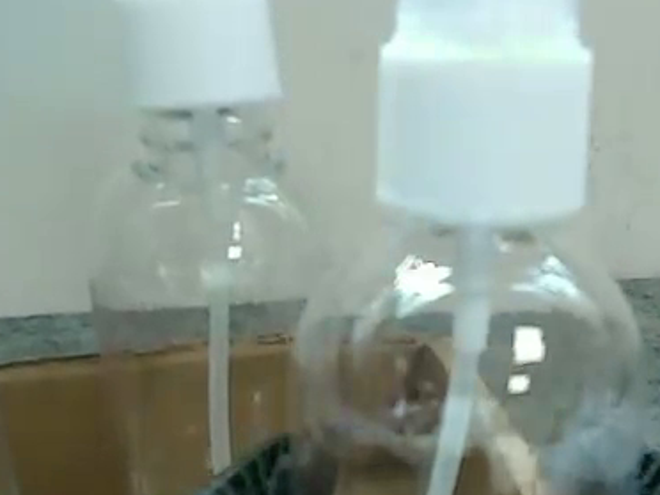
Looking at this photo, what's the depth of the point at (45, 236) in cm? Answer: 27.5cm
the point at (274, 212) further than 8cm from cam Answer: yes
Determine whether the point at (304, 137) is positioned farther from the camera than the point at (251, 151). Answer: yes
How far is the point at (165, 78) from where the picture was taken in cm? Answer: 11.6cm
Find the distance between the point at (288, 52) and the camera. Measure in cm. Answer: 25.8cm
